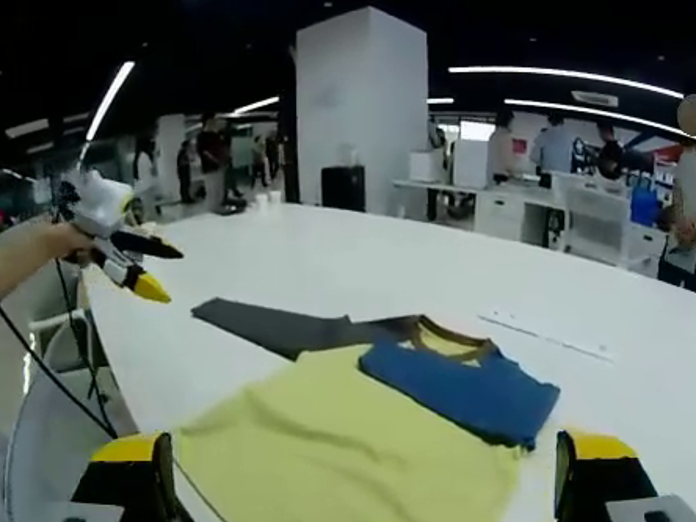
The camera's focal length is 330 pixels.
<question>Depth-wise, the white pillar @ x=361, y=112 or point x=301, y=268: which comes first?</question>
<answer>point x=301, y=268</answer>
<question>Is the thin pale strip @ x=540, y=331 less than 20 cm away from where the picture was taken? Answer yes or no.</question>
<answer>no</answer>
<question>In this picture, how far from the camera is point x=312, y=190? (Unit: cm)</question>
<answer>347.7 cm</answer>
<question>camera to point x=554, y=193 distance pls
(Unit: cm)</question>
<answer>204.4 cm</answer>
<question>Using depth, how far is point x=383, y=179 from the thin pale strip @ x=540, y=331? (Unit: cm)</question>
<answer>282.3 cm</answer>
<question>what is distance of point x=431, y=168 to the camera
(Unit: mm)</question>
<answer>2708 mm</answer>
